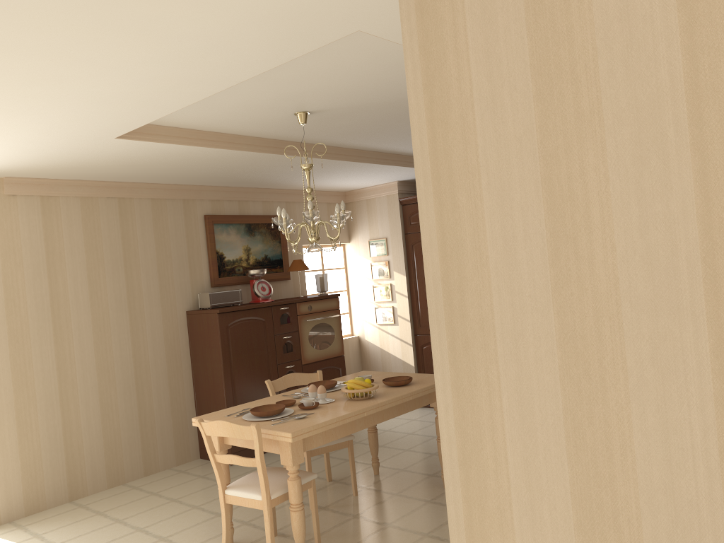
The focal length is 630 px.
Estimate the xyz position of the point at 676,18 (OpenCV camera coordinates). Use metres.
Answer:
(0.62, -0.50, 1.25)

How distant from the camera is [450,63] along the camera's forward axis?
1.60 m

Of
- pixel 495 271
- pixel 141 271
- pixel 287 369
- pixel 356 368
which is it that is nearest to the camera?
pixel 495 271

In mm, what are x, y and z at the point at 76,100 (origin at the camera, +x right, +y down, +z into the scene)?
(-1361, -814, 2991)

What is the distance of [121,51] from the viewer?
2441mm

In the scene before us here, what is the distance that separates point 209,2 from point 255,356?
396cm

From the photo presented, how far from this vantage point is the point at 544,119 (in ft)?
4.73

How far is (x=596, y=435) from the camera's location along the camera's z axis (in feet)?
4.63

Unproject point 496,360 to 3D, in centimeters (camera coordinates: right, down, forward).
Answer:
(34, 22, 157)

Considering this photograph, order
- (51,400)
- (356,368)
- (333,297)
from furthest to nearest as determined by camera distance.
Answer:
(356,368), (333,297), (51,400)

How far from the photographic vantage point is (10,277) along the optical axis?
15.2ft

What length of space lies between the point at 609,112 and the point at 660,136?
12 cm

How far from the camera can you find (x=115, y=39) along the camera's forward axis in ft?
7.61

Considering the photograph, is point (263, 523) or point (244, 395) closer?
point (263, 523)

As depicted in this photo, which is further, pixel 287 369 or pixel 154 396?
pixel 287 369

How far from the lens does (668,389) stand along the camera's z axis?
130cm

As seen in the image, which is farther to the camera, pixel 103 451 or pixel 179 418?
pixel 179 418

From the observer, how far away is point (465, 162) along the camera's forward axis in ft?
5.21

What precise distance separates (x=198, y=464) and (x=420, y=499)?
228 centimetres

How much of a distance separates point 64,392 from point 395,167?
340 cm

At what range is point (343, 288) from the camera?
294 inches

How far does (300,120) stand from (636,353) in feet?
9.99

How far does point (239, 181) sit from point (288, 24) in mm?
3617
